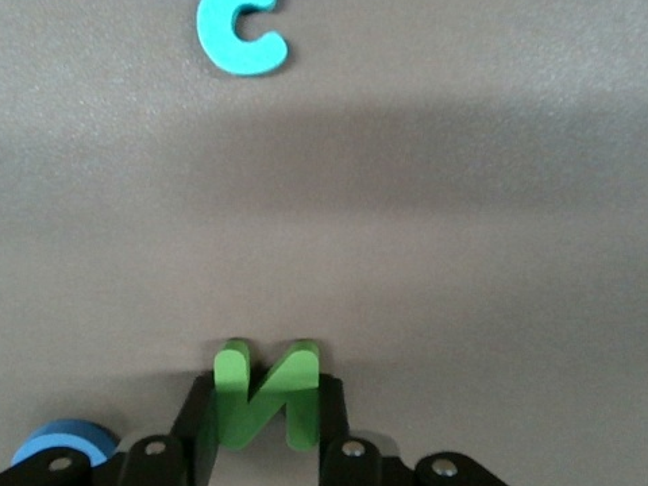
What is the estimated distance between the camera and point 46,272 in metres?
0.149

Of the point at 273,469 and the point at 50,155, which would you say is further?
the point at 273,469

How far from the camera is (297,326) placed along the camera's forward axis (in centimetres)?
15.7

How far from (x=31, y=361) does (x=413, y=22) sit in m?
0.149

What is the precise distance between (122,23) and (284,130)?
52mm

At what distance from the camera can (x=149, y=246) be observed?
0.490ft

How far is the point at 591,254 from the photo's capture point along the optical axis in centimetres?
15.8

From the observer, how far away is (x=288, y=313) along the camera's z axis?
156 mm

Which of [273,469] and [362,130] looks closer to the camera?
[362,130]

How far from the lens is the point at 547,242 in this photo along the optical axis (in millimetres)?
156

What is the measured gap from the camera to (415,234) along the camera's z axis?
153 millimetres

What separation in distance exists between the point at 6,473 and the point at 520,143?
14.8cm

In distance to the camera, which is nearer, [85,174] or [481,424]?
[85,174]

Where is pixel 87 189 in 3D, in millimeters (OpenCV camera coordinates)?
(-67, -15, 145)

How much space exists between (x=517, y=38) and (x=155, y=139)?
4.05 inches

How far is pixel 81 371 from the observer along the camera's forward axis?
6.19 inches

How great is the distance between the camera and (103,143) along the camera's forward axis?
14.2 centimetres

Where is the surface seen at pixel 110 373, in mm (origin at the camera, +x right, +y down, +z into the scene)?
(-65, 40, 158)

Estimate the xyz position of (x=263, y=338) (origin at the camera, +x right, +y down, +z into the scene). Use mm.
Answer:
(-18, 29, 158)

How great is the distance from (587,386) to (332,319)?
0.083 m

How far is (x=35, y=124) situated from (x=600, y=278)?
16.9 cm
